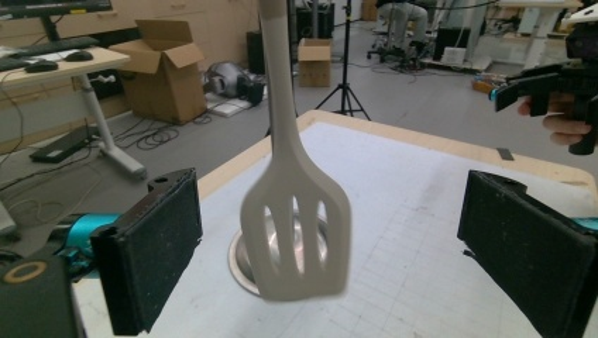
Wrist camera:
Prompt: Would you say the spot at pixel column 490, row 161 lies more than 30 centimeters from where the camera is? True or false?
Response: true

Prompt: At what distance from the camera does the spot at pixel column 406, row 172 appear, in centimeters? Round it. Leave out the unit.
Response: 53

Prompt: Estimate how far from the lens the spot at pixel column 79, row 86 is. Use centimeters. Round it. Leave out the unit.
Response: 157

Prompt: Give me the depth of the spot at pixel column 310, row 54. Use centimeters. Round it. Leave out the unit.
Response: 272

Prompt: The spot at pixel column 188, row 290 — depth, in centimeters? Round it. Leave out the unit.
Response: 34

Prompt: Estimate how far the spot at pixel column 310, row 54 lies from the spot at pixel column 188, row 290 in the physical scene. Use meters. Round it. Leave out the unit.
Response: 2.66

